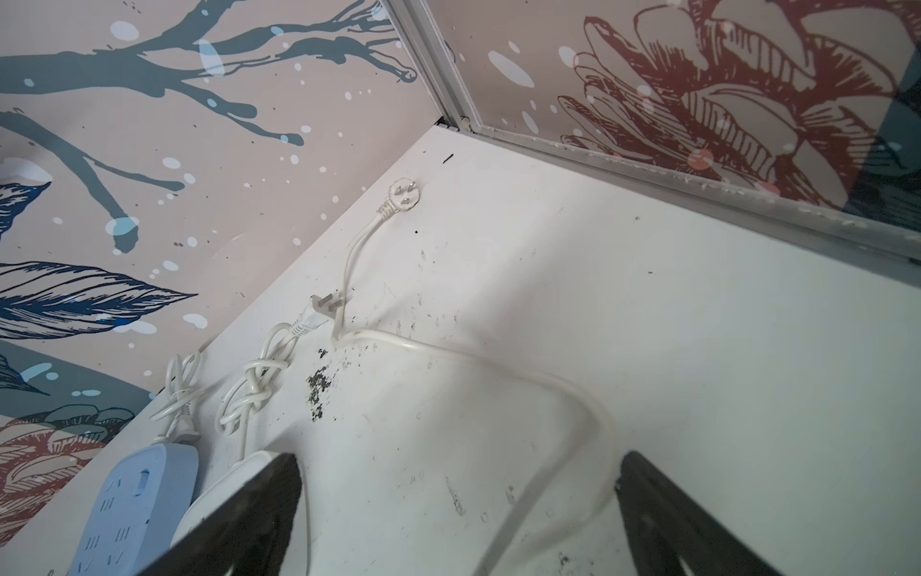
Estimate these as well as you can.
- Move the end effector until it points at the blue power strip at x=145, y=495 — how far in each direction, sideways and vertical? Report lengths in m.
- left by 0.251 m, then down by 0.173 m
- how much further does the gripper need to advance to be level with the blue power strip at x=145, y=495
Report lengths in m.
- 0.102 m
